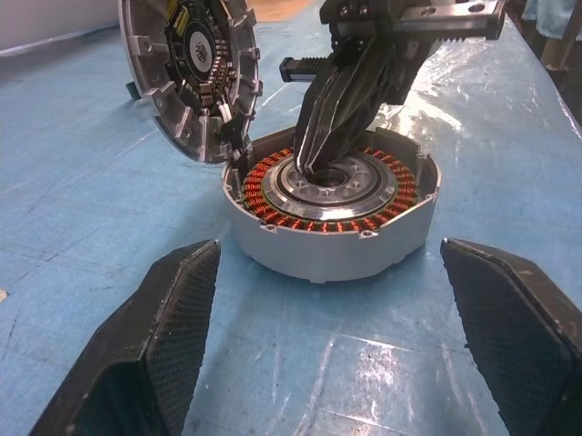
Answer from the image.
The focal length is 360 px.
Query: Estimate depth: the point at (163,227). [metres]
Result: Depth: 0.183 metres.
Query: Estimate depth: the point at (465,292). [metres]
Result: Depth: 0.093 metres.
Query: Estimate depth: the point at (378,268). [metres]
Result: Depth: 0.138 metres.
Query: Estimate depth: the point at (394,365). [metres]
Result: Depth: 0.121 metres.
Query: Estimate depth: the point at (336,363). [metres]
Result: Depth: 0.122 metres.
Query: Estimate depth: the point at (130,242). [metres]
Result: Depth: 0.175 metres.
